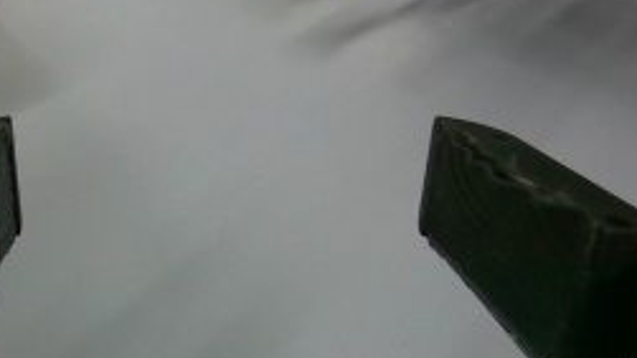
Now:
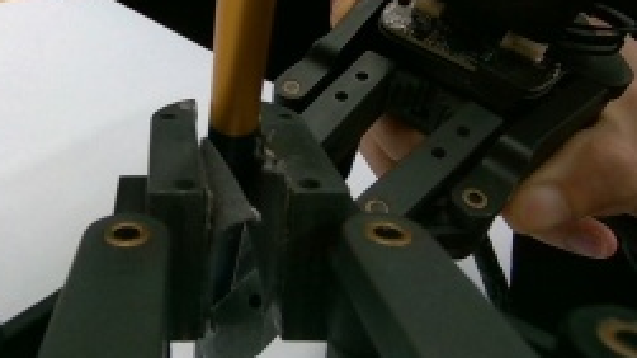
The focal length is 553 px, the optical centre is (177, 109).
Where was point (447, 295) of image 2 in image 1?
on the gripper
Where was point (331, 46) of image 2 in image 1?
moved
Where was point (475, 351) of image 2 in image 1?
on the gripper
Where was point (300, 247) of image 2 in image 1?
on the gripper
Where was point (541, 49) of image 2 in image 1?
out of view
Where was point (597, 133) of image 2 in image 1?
out of view
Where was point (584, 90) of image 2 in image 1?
out of view
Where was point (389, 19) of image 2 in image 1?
out of view
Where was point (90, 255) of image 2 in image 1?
on the gripper
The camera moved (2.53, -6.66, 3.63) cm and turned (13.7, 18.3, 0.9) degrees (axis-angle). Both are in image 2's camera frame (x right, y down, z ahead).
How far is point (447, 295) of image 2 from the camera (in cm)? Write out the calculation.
In image 1: it moves with the camera, so can't triangulate
Depth by eye ≈ 5.8 cm
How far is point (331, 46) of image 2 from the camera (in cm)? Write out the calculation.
In image 1: it moved, so can't triangulate
Depth by eye ≈ 16.3 cm
